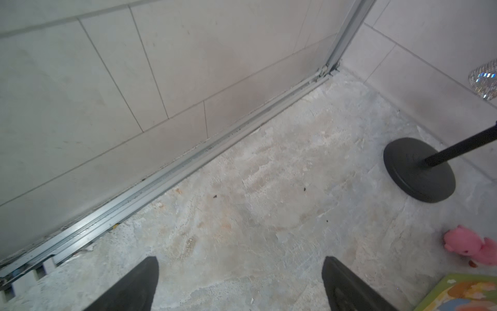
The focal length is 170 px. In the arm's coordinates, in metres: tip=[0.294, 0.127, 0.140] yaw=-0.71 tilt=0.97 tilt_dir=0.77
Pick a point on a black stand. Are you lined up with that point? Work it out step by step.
Black stand: at (418, 167)
Spot straight below the gripper: (226, 262)
Offset right in the image ≈ 0.311 m
Offset up in the image ≈ 0.130 m
Image right, in the arm's axes = (cos(yaw), sin(yaw)) = (cos(-0.71), sin(-0.71)) = (0.758, -0.652)
Image up, in the arm's axes = (-sin(yaw), cos(yaw)) = (0.652, 0.758)
Move = offset right · image right + offset up · image up = 0.311 · (0.758, -0.652) + 0.130 · (0.652, 0.758) = (0.320, -0.104) m
Goal = tip + move = (0.294, 0.127) + (0.320, -0.104) = (0.614, 0.023) m
Length of the move = √(0.320² + (-0.104)²) = 0.336 m
Lined up (within 0.02 m)? 0.336 ≥ 0.02, so no
